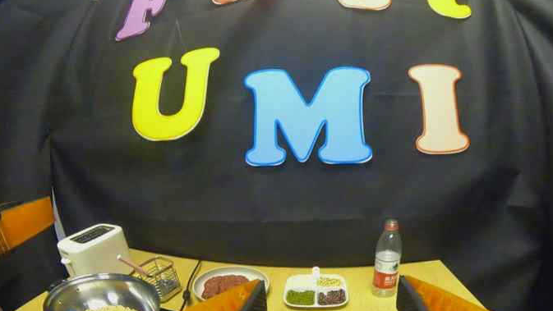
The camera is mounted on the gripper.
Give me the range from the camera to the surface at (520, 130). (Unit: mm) 521
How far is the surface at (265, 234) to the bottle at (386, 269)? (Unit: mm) 366
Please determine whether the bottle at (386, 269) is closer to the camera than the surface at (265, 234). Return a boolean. True
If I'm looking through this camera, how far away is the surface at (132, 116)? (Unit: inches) 32.1
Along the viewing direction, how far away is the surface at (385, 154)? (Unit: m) 0.670
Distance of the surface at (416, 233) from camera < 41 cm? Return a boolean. False
